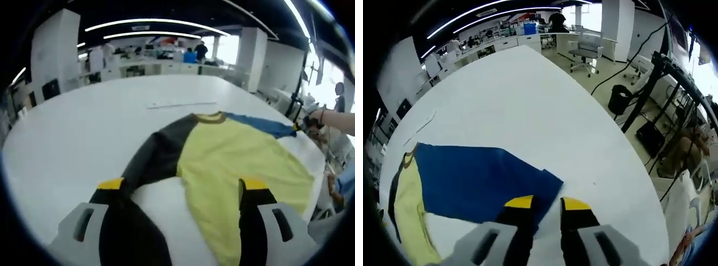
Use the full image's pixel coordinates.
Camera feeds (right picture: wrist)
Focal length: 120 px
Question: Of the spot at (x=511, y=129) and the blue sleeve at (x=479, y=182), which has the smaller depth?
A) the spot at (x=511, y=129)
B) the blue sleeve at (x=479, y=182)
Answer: B) the blue sleeve at (x=479, y=182)

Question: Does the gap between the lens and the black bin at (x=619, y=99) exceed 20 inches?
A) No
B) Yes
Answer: B) Yes

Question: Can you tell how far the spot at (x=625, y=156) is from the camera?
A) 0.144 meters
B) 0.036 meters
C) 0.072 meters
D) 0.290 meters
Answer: A) 0.144 meters

